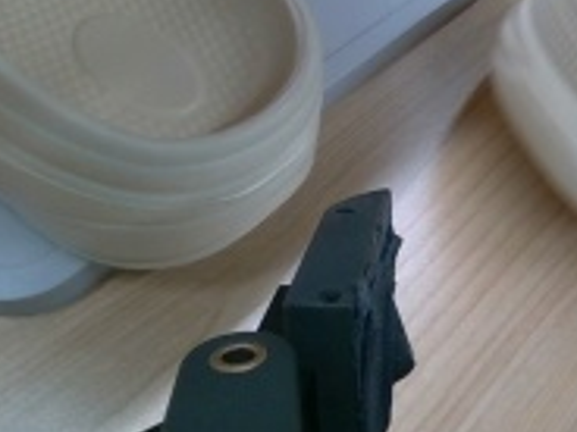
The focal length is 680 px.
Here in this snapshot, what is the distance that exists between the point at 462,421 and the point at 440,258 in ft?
0.179

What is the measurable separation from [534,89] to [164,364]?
0.466 ft

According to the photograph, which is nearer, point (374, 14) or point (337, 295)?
point (337, 295)

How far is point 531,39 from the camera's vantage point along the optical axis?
0.217 meters

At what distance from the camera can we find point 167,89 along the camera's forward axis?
7.55 inches

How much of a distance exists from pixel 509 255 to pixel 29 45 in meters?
0.156

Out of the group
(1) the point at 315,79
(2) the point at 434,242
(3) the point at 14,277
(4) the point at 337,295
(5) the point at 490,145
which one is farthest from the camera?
(5) the point at 490,145

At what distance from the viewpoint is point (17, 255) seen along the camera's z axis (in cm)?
20.1

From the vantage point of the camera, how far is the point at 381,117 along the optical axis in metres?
0.250

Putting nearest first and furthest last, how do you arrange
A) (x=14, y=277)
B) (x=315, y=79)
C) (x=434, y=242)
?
(x=315, y=79), (x=14, y=277), (x=434, y=242)

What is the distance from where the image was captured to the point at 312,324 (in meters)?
0.077

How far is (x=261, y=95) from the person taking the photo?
183 mm

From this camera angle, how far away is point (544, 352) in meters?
0.210

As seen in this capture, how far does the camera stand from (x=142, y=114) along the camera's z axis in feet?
0.614

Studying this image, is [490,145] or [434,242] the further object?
[490,145]

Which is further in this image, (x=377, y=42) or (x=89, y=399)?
(x=377, y=42)

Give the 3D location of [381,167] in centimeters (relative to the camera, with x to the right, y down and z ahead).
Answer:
(3.3, -1.7, 24.0)

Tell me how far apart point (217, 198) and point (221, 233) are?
0.015 m

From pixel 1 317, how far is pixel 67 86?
0.217ft

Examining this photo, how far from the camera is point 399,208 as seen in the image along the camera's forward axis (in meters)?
0.232

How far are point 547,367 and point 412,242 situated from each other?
0.200 feet

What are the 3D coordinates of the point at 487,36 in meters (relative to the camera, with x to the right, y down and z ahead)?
(0.084, -0.076, 0.277)

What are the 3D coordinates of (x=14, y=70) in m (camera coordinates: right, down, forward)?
(-0.057, -0.031, 0.162)
